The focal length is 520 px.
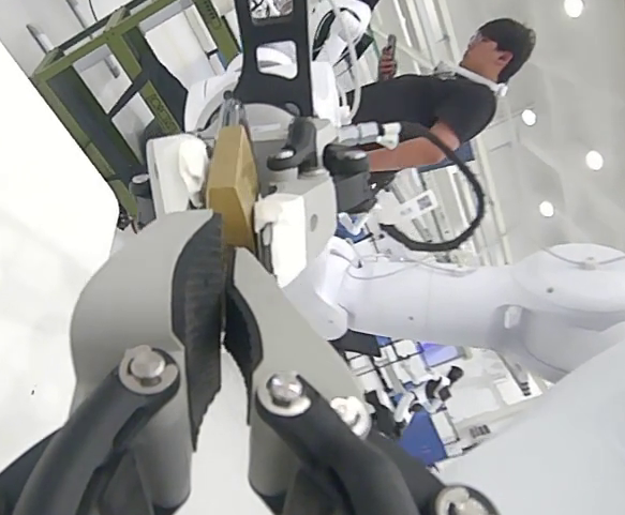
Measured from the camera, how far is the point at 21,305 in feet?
1.38

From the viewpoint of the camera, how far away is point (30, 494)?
0.206 feet

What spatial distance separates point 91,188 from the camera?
0.64 metres

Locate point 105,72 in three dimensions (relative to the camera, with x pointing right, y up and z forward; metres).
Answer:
(-0.977, 0.888, 2.312)

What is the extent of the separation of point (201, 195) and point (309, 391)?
0.230 ft

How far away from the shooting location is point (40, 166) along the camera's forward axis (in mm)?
540

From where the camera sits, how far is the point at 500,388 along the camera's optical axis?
545.3 centimetres

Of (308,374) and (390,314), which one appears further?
(390,314)

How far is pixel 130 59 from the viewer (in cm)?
165.2

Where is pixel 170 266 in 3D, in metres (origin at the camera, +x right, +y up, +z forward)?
(-0.029, -0.002, 0.103)

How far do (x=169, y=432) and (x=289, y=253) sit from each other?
0.07 m

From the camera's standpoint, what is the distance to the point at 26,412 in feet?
1.23

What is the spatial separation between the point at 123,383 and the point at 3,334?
1.236ft

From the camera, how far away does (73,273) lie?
1.700ft

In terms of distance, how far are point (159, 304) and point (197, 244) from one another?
2.0 cm

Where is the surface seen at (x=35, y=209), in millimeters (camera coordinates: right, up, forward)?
(-288, 51, 499)

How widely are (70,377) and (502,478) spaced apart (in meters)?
0.36

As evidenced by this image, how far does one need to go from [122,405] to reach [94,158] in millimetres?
2010

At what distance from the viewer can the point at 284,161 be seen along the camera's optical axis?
6.69 inches
